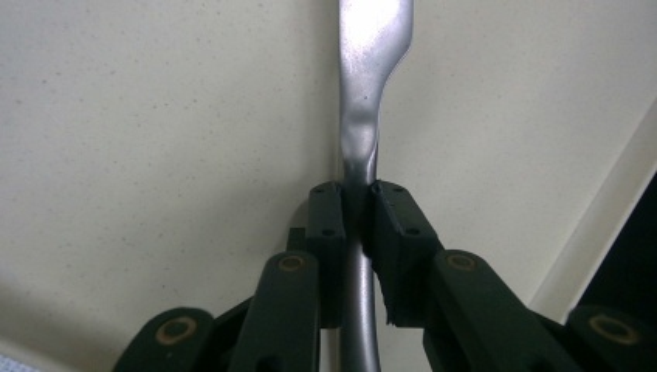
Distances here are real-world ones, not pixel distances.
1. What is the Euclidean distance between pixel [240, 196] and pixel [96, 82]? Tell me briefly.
Straight line: 5.1 cm.
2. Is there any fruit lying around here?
No, there isn't.
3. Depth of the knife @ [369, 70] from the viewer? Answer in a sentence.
The depth is 8.7 cm.
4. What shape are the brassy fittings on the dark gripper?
They are round, like little rings.
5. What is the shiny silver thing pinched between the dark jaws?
It looks like a metal table knife.
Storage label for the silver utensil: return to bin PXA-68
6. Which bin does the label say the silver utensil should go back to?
The label says it should go back to bin PXA-68.
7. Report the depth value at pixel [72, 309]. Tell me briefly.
Around 9.3 cm.
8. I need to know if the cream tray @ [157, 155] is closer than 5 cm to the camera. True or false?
False.
